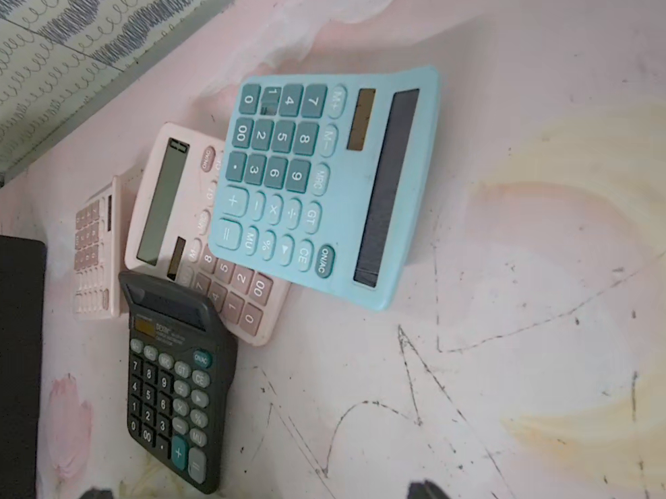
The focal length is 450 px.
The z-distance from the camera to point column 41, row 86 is 48.7 centimetres.
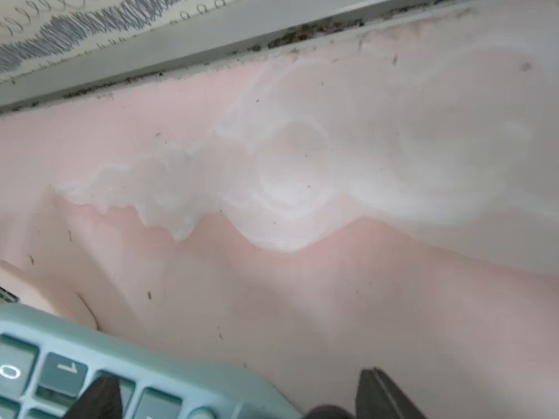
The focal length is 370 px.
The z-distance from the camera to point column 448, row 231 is 13.3 centimetres.
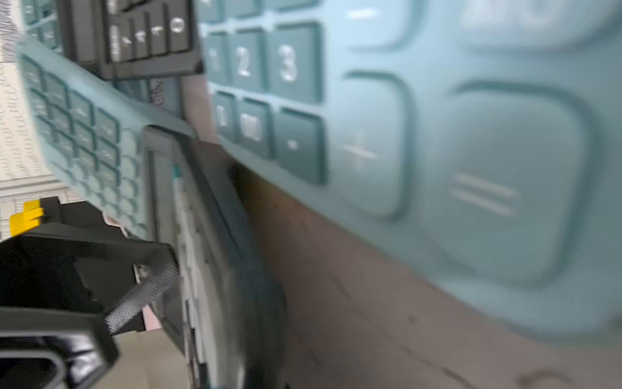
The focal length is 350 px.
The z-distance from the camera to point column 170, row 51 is 13.6 centimetres.
